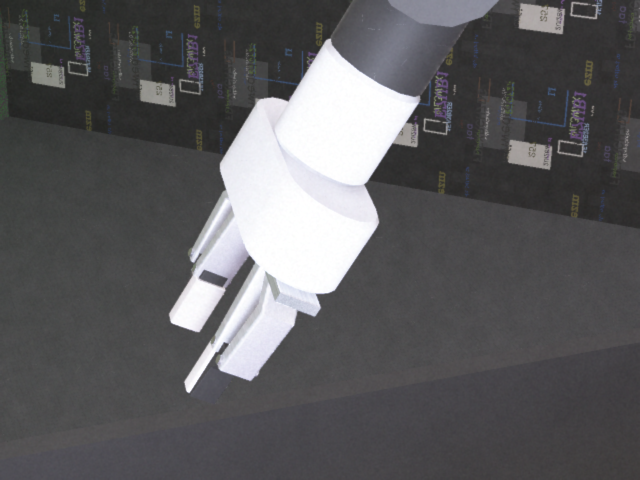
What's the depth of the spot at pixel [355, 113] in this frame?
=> Approx. 65.2 cm
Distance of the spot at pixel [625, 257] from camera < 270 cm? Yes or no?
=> No
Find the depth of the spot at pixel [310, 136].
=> Approx. 66.0 cm
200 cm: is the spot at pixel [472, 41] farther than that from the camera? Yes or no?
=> Yes
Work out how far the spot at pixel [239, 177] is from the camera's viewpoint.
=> Approx. 69.4 cm
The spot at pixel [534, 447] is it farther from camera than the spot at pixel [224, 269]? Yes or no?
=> Yes
